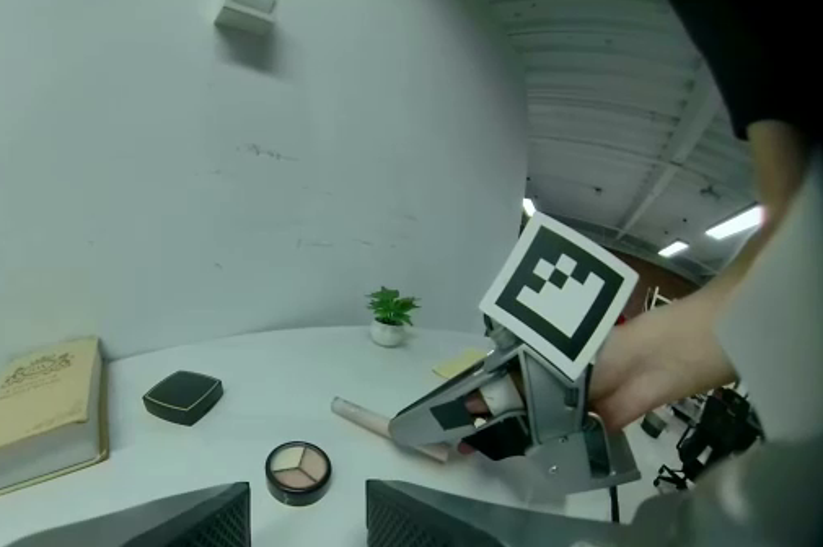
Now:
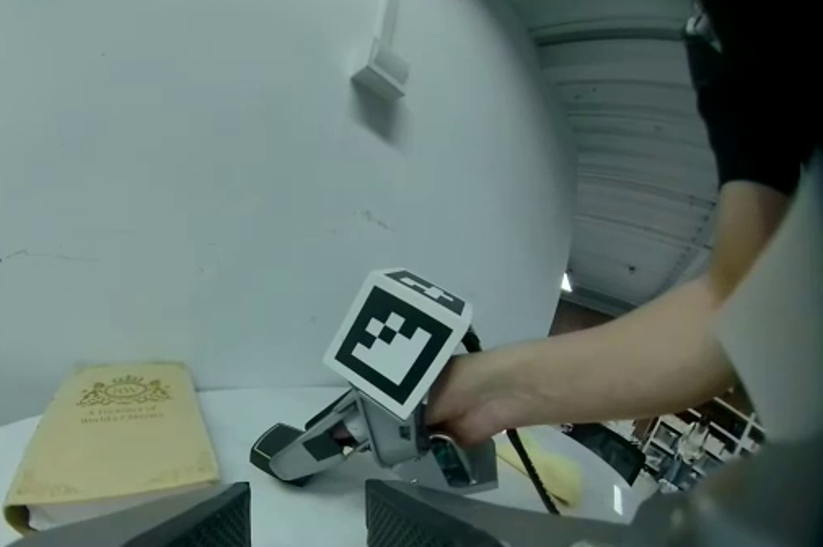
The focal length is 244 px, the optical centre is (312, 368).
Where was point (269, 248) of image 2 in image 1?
[152, 206]
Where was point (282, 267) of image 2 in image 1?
[170, 222]
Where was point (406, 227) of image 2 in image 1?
[307, 157]
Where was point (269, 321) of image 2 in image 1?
[169, 278]
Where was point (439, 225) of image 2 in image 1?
[349, 151]
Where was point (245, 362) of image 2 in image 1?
[155, 323]
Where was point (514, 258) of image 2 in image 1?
[456, 181]
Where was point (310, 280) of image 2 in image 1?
[203, 229]
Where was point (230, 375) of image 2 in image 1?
[144, 339]
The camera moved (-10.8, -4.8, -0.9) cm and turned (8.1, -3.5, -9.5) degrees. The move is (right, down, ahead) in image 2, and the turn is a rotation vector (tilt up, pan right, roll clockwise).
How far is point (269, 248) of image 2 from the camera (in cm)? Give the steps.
In image 1: (152, 206)
Lens distortion: too large to triangulate
Estimated depth ≈ 32.3 cm
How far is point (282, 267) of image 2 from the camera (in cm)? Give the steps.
In image 1: (170, 222)
Lens distortion: too large to triangulate
Estimated depth ≈ 34.4 cm
